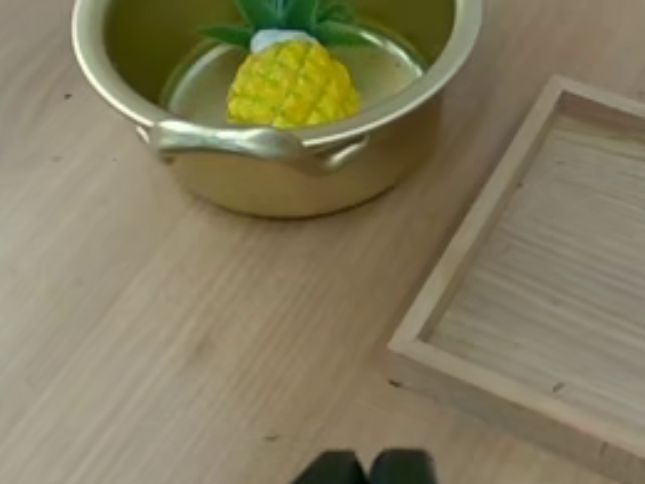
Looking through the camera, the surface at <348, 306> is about 15.4 in away.
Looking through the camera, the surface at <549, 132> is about 16.6 in away.
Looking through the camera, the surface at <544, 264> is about 15.1 in away.
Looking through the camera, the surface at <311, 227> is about 16.5 in away.
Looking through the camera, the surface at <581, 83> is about 16.5 in away.
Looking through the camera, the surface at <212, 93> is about 18.3 in away.
